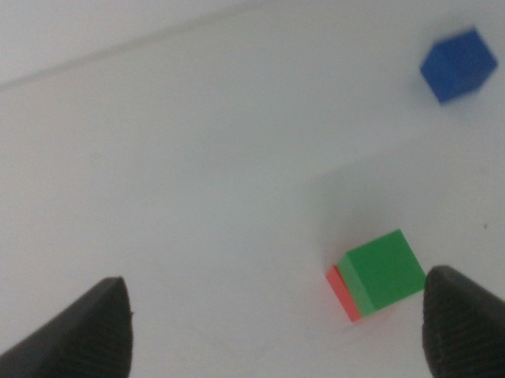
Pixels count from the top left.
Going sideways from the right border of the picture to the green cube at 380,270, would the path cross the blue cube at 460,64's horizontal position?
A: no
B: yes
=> B
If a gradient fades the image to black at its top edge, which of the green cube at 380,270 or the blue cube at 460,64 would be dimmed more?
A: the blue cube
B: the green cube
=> A
